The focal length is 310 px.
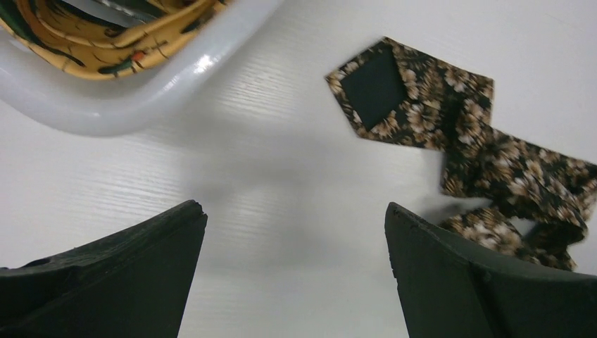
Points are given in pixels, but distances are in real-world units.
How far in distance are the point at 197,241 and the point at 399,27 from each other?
21.9cm

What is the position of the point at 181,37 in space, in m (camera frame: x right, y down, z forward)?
(-0.048, -0.053, 0.120)

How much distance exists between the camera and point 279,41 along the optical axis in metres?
0.22

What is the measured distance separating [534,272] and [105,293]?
0.10m

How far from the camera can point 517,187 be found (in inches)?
9.15

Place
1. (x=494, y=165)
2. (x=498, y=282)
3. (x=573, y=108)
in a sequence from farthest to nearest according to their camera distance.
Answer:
(x=573, y=108)
(x=494, y=165)
(x=498, y=282)

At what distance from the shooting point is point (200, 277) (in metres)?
0.24

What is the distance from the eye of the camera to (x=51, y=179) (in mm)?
201

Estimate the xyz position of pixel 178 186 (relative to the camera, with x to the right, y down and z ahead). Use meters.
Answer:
(-0.091, 0.010, 0.222)

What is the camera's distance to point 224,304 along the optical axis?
9.76 inches

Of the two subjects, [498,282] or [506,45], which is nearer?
[498,282]

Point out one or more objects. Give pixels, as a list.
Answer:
- yellow tie [105,49]

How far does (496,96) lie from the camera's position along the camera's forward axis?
27.7cm

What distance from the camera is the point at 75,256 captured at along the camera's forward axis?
0.08 metres

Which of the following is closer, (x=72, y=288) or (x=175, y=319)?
(x=72, y=288)

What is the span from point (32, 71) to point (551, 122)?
0.39 m

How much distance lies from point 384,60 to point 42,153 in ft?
0.82

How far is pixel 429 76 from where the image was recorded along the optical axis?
250 millimetres
